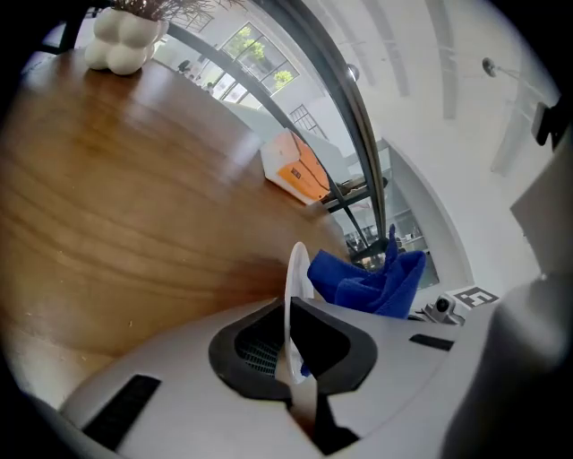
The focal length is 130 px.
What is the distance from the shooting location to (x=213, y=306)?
0.095 meters

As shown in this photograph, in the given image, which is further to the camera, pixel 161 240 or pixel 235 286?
pixel 235 286

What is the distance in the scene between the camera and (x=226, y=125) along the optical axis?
189 millimetres

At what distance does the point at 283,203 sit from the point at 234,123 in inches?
7.38

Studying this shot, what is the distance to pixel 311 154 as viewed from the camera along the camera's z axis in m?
0.242

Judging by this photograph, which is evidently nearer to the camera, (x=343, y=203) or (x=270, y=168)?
(x=270, y=168)

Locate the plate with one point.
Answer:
(296, 269)

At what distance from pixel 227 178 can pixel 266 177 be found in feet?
0.277

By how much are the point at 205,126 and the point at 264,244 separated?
0.190 meters

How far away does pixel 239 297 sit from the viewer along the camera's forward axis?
0.384 feet

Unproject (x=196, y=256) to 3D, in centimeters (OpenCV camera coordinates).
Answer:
(-7.4, 2.1, 9.9)

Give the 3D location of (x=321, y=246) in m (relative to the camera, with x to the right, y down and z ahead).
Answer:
(0.092, 0.037, 0.341)

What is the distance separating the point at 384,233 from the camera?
45.29 inches

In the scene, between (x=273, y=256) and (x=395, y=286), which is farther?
(x=273, y=256)

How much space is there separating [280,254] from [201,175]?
0.141 metres

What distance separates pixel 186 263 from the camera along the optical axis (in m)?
0.091

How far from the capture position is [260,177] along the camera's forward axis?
0.217 meters

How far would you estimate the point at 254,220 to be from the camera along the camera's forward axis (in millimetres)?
172

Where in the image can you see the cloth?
(372, 282)

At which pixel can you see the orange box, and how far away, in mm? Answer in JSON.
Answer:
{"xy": [300, 169], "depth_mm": 228}

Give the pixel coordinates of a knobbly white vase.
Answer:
[122,40]
